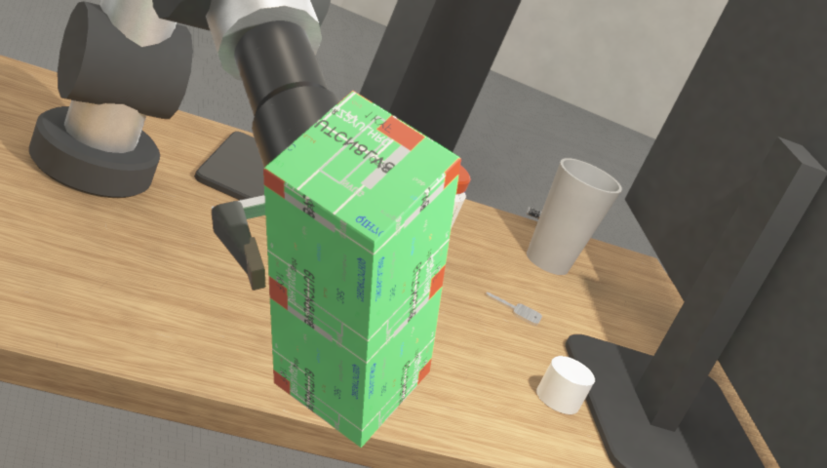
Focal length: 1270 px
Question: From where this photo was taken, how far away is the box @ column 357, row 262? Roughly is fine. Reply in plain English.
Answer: From the lens, the box @ column 357, row 262 is about 0.6 m away.

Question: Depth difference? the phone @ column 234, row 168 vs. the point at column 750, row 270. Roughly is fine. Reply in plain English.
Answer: In this image, the phone @ column 234, row 168 is behind the point at column 750, row 270 by roughly 0.2 m.

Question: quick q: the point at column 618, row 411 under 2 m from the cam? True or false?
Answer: true

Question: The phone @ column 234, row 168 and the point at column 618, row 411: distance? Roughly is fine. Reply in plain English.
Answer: The real-world distance between the phone @ column 234, row 168 and the point at column 618, row 411 is approximately 0.4 m.

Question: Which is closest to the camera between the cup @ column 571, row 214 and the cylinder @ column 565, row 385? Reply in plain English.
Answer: Between the cup @ column 571, row 214 and the cylinder @ column 565, row 385, the one closer to the camera is the cylinder.

